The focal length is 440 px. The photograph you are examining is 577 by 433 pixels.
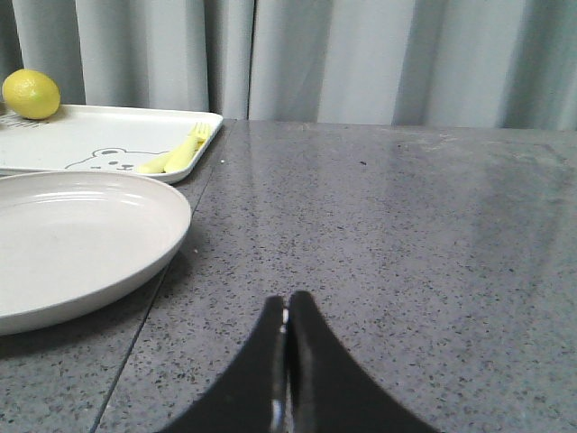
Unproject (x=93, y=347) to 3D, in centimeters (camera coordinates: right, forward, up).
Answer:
(-9.9, 23.0, -7.3)

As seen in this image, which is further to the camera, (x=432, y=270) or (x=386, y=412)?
(x=432, y=270)

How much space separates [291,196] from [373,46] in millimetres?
344

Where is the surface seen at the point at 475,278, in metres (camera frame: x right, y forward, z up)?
(0.130, 0.306, -0.050)

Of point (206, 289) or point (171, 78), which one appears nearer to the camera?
point (206, 289)

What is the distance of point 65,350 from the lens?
0.749 feet

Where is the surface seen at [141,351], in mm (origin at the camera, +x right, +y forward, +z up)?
(-74, 229, -75)

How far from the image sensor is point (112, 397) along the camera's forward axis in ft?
0.666

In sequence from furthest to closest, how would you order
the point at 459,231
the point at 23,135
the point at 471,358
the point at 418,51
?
the point at 418,51, the point at 23,135, the point at 459,231, the point at 471,358

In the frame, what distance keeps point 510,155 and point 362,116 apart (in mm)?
221

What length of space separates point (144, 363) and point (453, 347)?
0.162m

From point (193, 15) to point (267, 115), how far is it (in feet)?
0.572

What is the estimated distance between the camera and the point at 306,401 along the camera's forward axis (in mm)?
69

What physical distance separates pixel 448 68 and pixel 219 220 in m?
0.487

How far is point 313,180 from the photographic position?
1.515 feet

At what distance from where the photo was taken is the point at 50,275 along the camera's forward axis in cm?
28.6

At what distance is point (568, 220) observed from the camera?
0.401 meters

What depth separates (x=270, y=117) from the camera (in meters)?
0.692

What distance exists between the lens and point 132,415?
0.194m

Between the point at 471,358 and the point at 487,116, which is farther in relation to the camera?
the point at 487,116

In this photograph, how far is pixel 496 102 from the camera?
2.248 feet

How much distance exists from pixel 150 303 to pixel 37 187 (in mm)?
179

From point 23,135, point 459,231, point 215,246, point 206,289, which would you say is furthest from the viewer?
point 23,135
